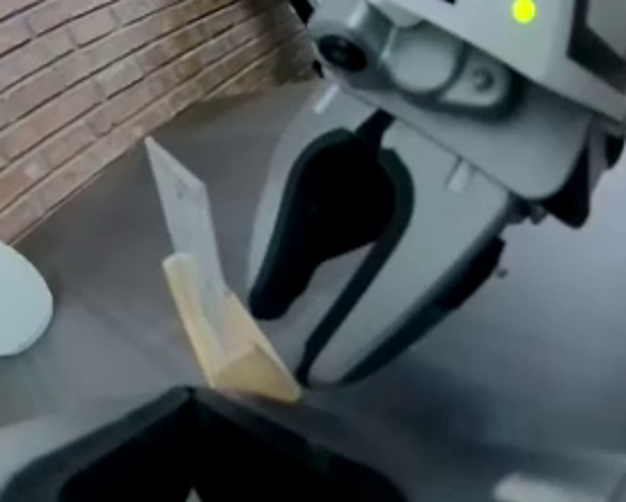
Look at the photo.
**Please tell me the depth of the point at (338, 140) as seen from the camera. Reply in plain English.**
14.9 cm from the camera.

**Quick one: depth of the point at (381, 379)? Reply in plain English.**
20.2 cm, roughly.

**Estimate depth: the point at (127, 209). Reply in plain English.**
Estimated at 43.1 cm.

